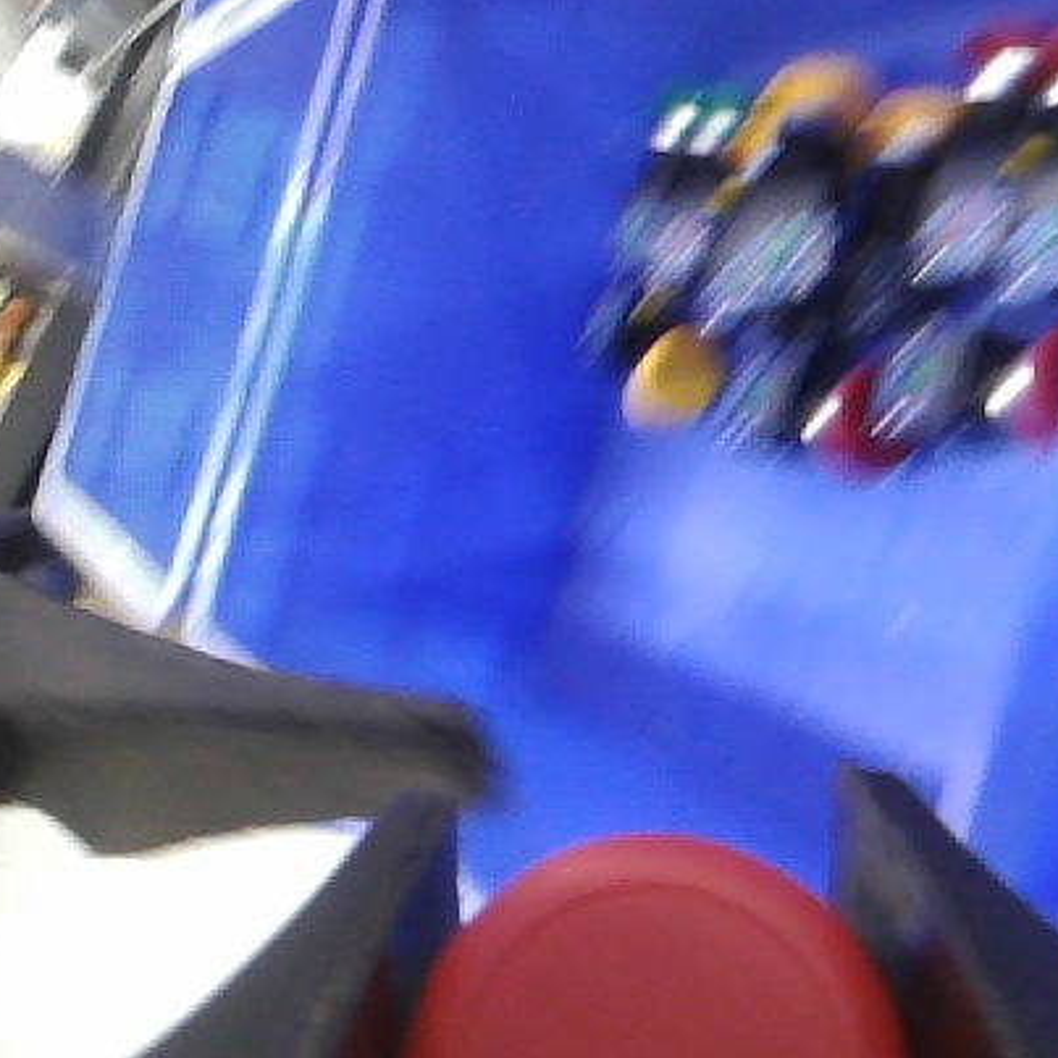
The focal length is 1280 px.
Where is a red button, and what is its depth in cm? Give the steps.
Pixel: (657, 1017)
Endpoints: (418, 1012), (893, 1012)
Size in pixels = 893 - 418 = 475 px
Physical size ≈ 3.1 cm
Depth = focal length * physical size / size in pixels = 1280 * 3.1 / 475 = 8.4 cm
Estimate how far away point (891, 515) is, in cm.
42.3
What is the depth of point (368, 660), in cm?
57.6
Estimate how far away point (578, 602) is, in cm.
56.8
